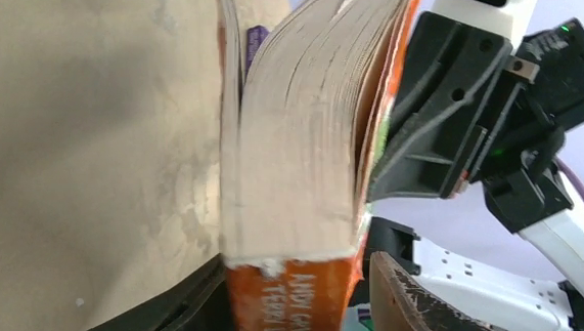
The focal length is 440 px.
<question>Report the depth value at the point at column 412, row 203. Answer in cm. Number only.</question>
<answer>75.3</answer>
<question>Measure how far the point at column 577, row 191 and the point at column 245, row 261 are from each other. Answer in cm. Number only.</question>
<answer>41.1</answer>
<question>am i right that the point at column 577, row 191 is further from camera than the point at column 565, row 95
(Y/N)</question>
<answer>Y</answer>
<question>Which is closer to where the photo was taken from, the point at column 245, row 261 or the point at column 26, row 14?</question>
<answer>point at column 245, row 261</answer>
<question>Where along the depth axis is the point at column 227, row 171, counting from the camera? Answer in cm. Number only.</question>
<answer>9.1</answer>
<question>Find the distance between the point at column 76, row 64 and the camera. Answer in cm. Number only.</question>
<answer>28.1</answer>
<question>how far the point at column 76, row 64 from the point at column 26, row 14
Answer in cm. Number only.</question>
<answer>3.6</answer>
